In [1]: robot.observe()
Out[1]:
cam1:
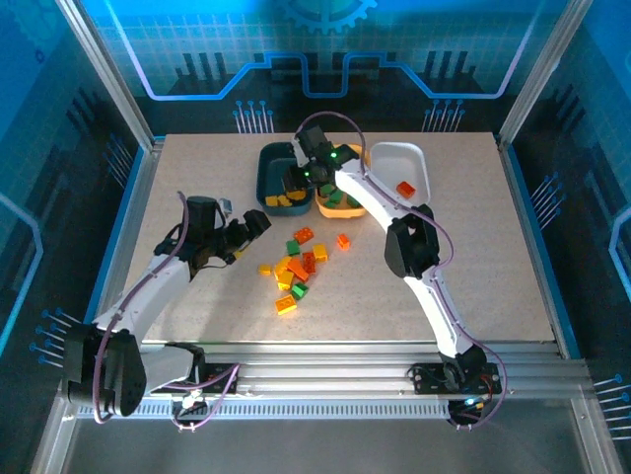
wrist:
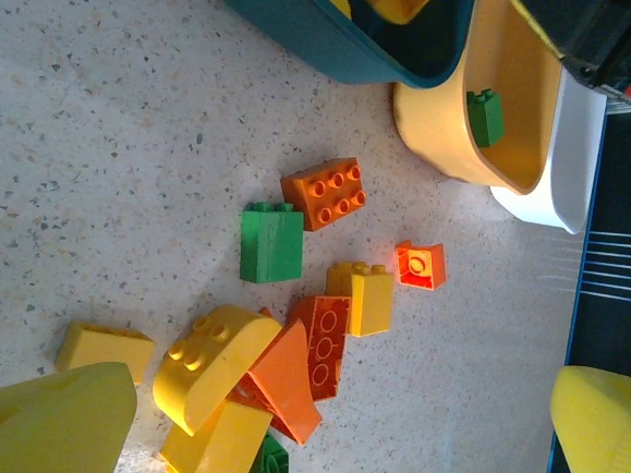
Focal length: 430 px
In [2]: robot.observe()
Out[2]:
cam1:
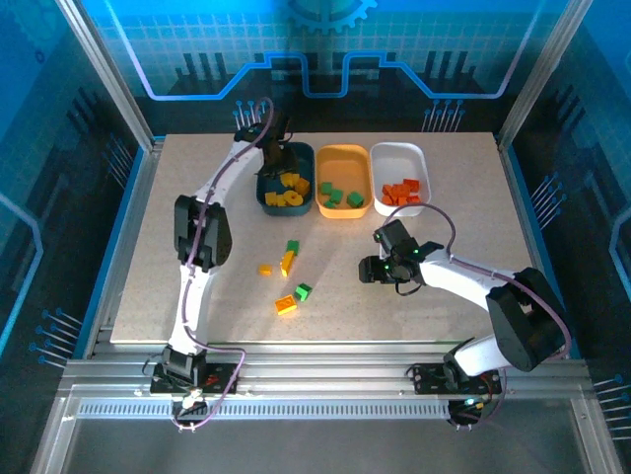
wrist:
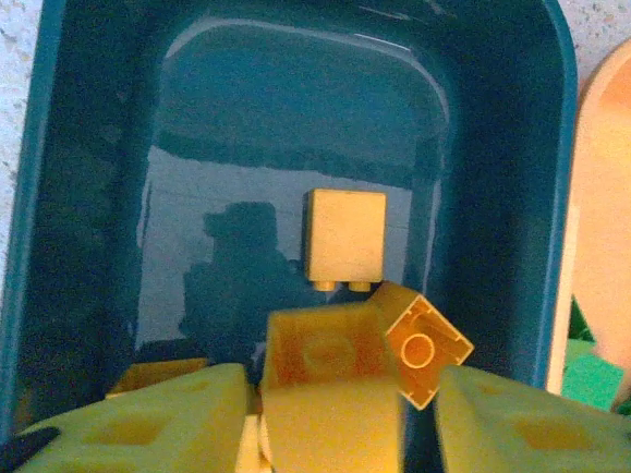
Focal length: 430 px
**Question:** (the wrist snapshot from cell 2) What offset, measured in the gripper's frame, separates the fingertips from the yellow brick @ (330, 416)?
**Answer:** Left 0.1 inches; down 0.6 inches; forward 0.2 inches

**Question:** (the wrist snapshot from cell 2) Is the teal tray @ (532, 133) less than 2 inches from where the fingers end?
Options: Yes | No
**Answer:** No

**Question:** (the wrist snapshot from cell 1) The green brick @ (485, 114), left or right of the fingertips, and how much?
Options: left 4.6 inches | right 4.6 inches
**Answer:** right 4.6 inches

